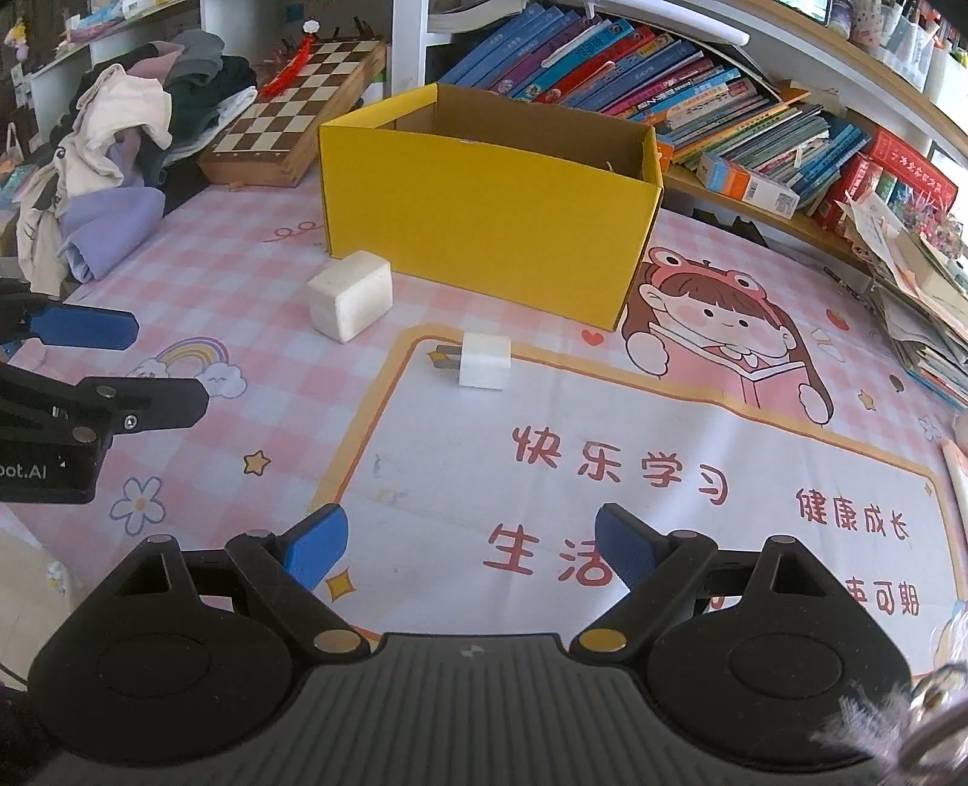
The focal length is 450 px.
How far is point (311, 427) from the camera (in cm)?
24.5
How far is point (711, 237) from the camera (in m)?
0.47
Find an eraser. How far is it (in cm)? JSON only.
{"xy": [485, 356], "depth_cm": 25.8}
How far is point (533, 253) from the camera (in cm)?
29.4
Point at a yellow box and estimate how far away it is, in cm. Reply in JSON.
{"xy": [532, 205], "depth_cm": 26.8}
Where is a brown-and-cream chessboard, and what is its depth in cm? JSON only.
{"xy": [270, 146], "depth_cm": 42.1}
